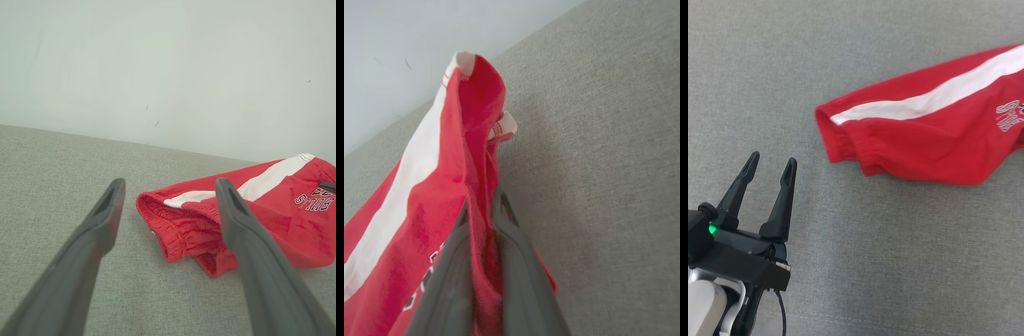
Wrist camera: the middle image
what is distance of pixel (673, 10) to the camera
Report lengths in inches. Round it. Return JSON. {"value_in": 6}
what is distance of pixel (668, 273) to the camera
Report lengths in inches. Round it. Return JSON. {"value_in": 4}
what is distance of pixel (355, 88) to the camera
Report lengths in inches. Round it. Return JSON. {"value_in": 17}
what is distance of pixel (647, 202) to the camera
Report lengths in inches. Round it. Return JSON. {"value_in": 5}
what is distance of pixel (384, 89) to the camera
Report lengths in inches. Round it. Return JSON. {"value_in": 17}
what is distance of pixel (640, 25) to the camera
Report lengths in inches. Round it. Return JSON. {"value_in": 7}
